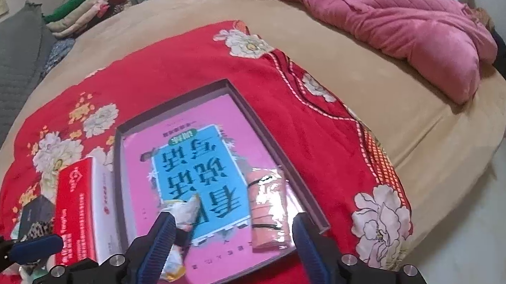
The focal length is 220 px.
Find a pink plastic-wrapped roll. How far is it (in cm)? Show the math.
Position in the image: (267, 184)
Endpoints: (250, 209), (286, 206)
Apparent span = sqrt((286 - 250)^2 + (209 - 206)^2) = 36 px
Real span: about 4.1 cm
Depth = focal length * real span / apparent span = 220 * 4.1 / 36 = 25.1 cm
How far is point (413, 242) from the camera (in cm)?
22.1
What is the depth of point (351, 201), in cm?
23.6
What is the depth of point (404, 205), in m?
0.217
